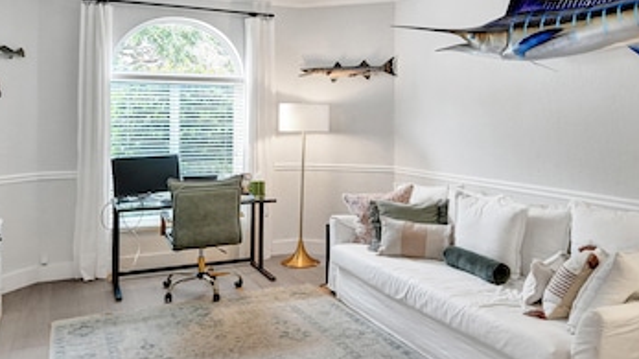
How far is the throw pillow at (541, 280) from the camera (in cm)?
278.9
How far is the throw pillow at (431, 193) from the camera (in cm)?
416.4
